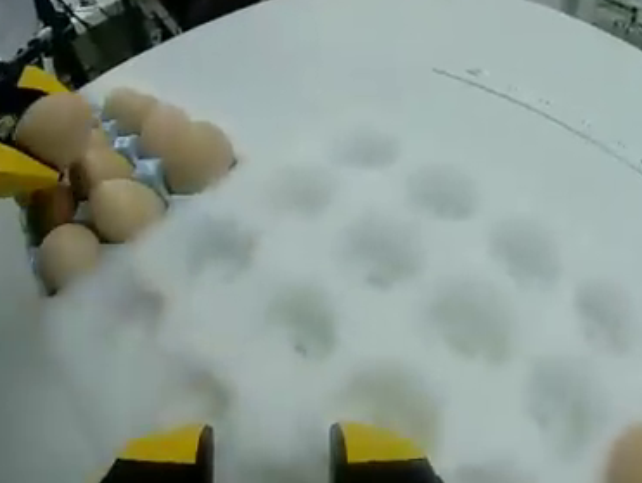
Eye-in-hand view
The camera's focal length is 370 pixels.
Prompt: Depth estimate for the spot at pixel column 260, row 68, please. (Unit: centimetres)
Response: It's roughly 37.9 centimetres from the lens.

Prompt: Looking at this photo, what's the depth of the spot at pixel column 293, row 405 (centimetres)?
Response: Its depth is about 11.9 centimetres.

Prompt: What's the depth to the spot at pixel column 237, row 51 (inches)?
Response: Close to 17.0 inches.

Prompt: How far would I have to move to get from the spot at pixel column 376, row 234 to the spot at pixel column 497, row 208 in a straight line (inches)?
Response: ~2.7 inches

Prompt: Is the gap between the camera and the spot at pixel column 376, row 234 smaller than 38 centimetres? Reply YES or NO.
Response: YES

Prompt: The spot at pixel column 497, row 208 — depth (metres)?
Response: Its depth is about 0.174 metres.

